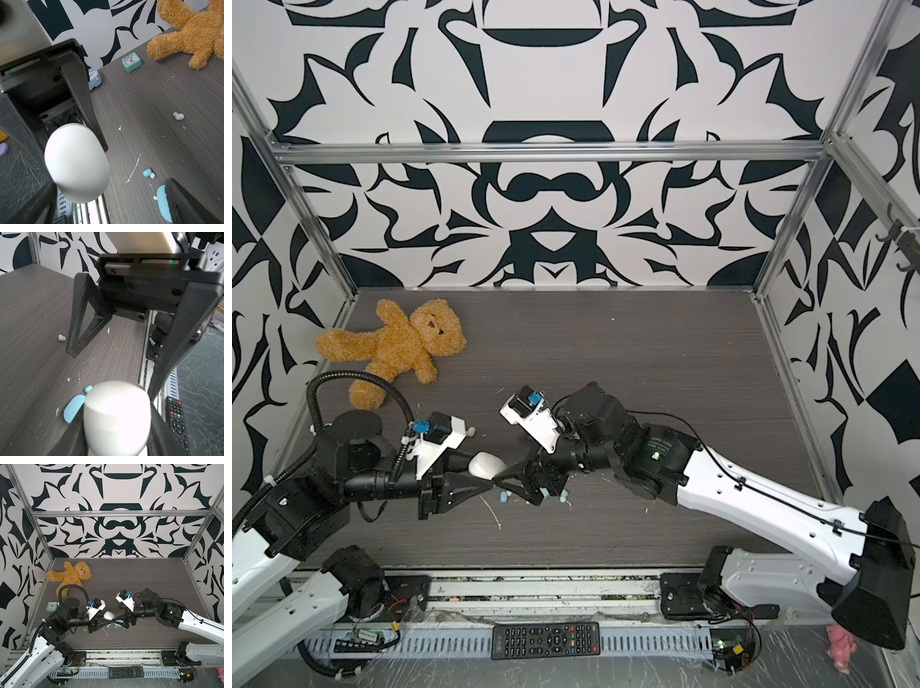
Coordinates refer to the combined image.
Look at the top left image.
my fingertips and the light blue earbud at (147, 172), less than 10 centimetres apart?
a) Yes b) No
b) No
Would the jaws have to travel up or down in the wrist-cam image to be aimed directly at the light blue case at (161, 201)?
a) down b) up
a) down
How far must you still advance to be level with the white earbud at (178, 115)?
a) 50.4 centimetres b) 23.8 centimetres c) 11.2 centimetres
b) 23.8 centimetres
